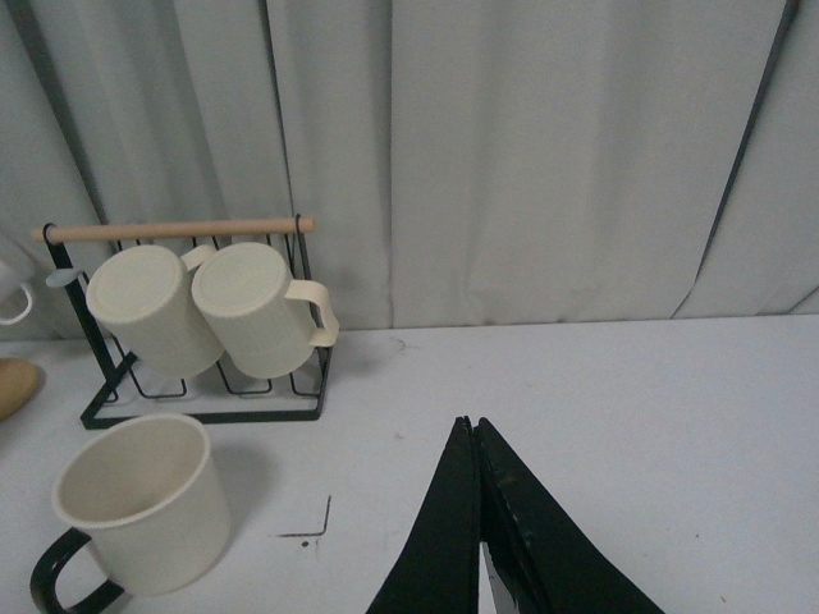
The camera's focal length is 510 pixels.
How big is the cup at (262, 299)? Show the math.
Actual size ≈ 11.5 cm
Edge pixels: (227, 247), (303, 361)
Size in the image = √((303 - 227)² + (361 - 247)²) = 137 px
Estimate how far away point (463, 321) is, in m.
0.603
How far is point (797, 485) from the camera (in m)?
0.407
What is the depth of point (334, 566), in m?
0.357
